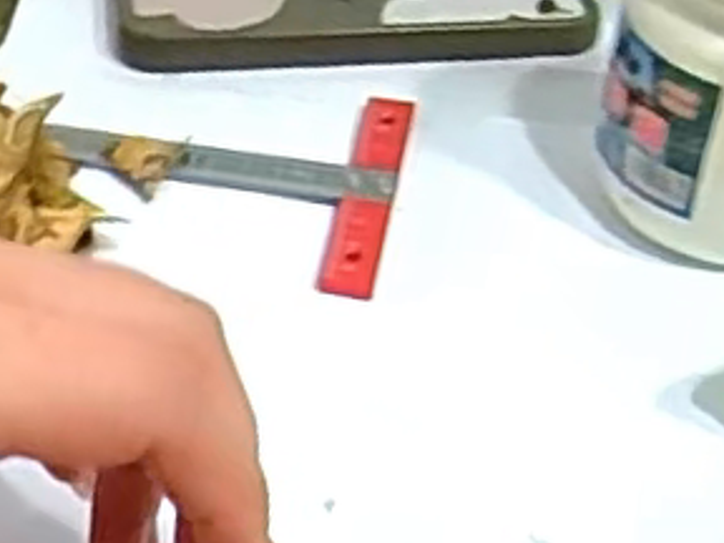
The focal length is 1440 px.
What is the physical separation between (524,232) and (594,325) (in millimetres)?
39

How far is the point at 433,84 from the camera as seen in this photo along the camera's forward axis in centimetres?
47.6

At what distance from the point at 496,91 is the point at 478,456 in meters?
0.160

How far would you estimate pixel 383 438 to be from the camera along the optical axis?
14.05 inches

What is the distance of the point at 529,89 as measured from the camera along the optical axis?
47.3cm

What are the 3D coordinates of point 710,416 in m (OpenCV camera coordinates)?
(0.090, 0.037, 0.370)

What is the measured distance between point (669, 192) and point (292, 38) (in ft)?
0.470

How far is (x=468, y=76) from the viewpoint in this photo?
479 millimetres

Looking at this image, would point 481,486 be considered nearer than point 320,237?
Yes

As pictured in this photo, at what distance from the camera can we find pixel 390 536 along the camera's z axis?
1.107 feet

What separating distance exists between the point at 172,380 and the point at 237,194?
0.172m

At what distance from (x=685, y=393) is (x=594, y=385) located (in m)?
0.024

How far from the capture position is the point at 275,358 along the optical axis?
378mm

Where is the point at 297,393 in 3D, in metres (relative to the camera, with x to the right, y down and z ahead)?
(-0.016, 0.031, 0.367)

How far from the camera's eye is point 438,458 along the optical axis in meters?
0.353

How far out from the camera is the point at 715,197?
390 mm

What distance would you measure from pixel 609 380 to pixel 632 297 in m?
0.034

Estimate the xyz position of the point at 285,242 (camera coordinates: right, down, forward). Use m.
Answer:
(-0.021, -0.008, 0.406)

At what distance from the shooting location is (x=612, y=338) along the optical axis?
1.268ft
